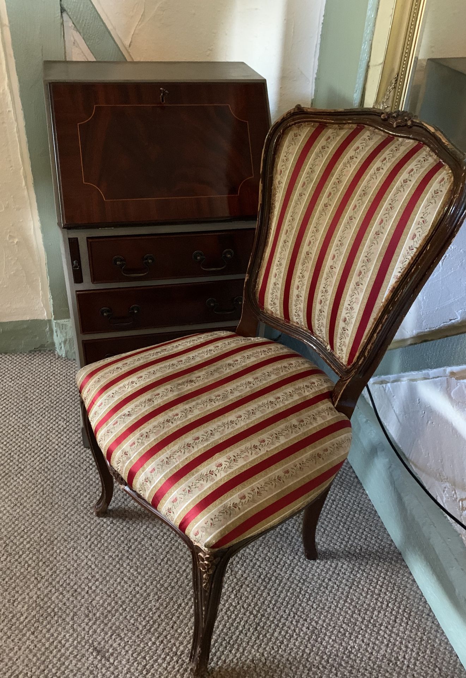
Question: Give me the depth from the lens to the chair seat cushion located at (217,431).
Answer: 158.7 cm

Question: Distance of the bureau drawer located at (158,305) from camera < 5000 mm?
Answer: yep

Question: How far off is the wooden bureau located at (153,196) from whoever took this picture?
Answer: 187.5 cm

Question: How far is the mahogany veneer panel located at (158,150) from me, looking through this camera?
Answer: 188.7 cm

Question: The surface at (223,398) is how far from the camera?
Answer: 165.7 cm

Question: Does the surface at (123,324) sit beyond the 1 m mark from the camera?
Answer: yep

